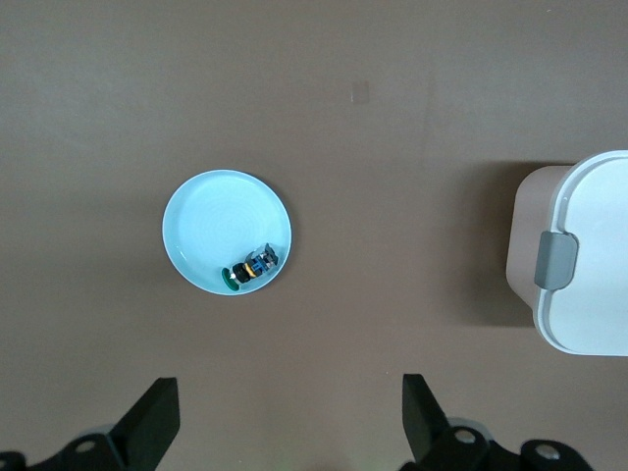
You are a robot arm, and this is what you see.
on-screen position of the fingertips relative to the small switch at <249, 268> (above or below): Below.
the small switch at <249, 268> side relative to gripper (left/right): Left.
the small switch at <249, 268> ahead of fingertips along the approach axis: 14.5 inches.
